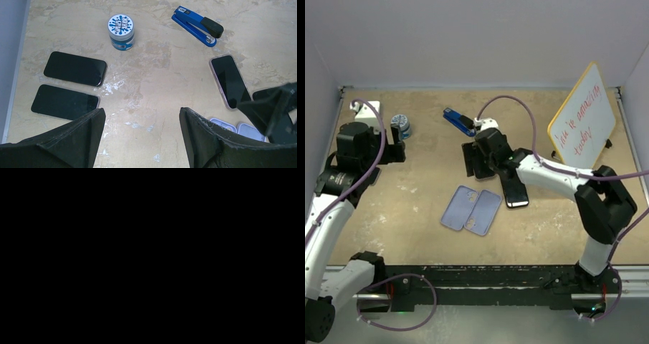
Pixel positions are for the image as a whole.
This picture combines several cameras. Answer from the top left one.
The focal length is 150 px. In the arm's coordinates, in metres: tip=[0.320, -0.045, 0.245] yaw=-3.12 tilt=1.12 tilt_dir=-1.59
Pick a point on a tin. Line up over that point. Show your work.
Tin: at (121, 31)
Going straight down, the gripper lands at: (138, 122)
Error right in the picture ≈ -0.046 m
Error up in the picture ≈ 0.200 m
Picture right, in the arm's axes = (cos(yaw), sin(yaw)) = (cos(-3.12), sin(-3.12)) = (-1.000, -0.022)
Picture up, in the arm's axes = (-sin(yaw), cos(yaw)) = (0.022, -1.000)
Move = error right · picture right + error up · picture up = -0.046 · (-1.000, -0.022) + 0.200 · (0.022, -1.000) = (0.050, -0.199) m
New position = tip + move = (0.320, -0.045) + (0.050, -0.199) = (0.370, -0.244) m
Length of the move = √(0.050² + (-0.199)²) = 0.205 m
Already lined up (within 0.02 m)? 0.205 ≥ 0.02, so no
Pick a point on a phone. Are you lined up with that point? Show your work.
Phone: at (229, 80)
Going straight down, the gripper lands at: (138, 122)
Error right in the picture ≈ 0.245 m
Error up in the picture ≈ 0.110 m
Picture right, in the arm's axes = (cos(yaw), sin(yaw)) = (cos(-3.12), sin(-3.12)) = (-1.000, -0.022)
Picture up, in the arm's axes = (-sin(yaw), cos(yaw)) = (0.022, -1.000)
Move = error right · picture right + error up · picture up = 0.245 · (-1.000, -0.022) + 0.110 · (0.022, -1.000) = (-0.243, -0.115) m
New position = tip + move = (0.320, -0.045) + (-0.243, -0.115) = (0.077, -0.160) m
Length of the move = √((-0.243)² + (-0.115)²) = 0.269 m
Lined up (within 0.02 m)? 0.269 ≥ 0.02, so no
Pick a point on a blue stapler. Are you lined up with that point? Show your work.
Blue stapler: at (198, 26)
Going straight down, the gripper lands at: (138, 122)
Error right in the picture ≈ 0.157 m
Error up in the picture ≈ 0.255 m
Picture right, in the arm's axes = (cos(yaw), sin(yaw)) = (cos(-3.12), sin(-3.12)) = (-1.000, -0.022)
Picture up, in the arm's axes = (-sin(yaw), cos(yaw)) = (0.022, -1.000)
Move = error right · picture right + error up · picture up = 0.157 · (-1.000, -0.022) + 0.255 · (0.022, -1.000) = (-0.151, -0.258) m
New position = tip + move = (0.320, -0.045) + (-0.151, -0.258) = (0.169, -0.303) m
Length of the move = √((-0.151)² + (-0.258)²) = 0.299 m
Lined up (within 0.02 m)? 0.299 ≥ 0.02, so no
